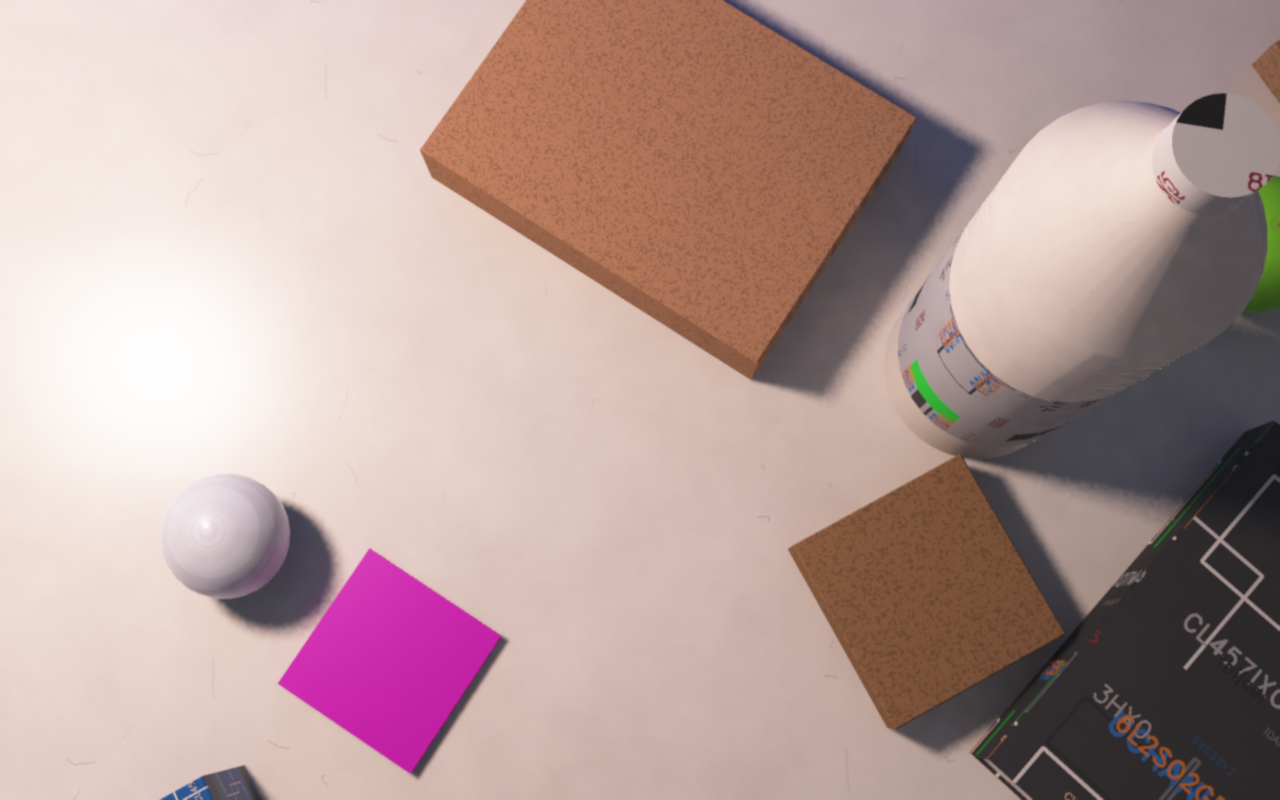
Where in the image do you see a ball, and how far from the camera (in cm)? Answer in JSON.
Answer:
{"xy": [225, 536], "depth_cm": 64.0}

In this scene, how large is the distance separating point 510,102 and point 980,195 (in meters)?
0.234

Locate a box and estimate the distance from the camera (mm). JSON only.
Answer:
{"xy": [671, 158], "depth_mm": 685}

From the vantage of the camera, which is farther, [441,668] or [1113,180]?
[441,668]

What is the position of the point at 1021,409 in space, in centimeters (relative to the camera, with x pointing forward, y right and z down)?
(57.4, 14.9, 0.4)

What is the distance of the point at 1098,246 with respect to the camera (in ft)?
1.461

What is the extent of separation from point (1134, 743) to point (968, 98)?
1.044ft

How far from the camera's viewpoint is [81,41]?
29.12 inches

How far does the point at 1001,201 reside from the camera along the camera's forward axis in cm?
48.1

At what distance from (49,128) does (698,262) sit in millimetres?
334

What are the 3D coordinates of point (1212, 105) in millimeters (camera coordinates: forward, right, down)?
(405, 158, -81)

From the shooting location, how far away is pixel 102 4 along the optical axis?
0.743 metres

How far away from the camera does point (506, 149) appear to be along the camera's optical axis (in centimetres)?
68.6

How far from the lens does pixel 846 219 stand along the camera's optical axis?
2.228 feet

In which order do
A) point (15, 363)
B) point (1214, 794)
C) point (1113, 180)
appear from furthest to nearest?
point (15, 363) > point (1214, 794) > point (1113, 180)

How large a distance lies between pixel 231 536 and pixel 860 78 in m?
0.375

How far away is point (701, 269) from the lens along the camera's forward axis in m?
0.675

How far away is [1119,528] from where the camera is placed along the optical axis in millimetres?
695

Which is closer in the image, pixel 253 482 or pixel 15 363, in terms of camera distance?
pixel 253 482
